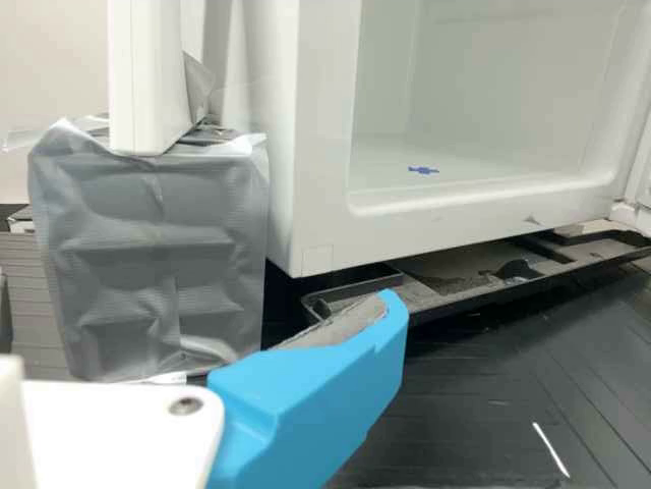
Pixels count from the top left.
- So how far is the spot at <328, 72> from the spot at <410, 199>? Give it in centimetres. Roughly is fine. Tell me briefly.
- The straight-line distance between the spot at <328, 72> and the spot at <410, 199> is 10 cm.
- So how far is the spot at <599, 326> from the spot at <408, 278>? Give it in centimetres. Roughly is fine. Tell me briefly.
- The straight-line distance between the spot at <599, 326> and the spot at <408, 278> is 13 cm.
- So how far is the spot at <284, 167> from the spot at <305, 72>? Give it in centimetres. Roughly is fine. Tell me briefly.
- The straight-line distance between the spot at <284, 167> and the spot at <305, 72> is 5 cm.
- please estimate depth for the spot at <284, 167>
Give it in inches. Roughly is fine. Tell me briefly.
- The spot at <284, 167> is at a depth of 9 in.
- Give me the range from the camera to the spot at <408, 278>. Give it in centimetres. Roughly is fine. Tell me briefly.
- The estimated depth of the spot at <408, 278> from the camera is 28 cm.
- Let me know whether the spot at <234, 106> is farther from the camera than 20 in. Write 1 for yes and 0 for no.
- 0
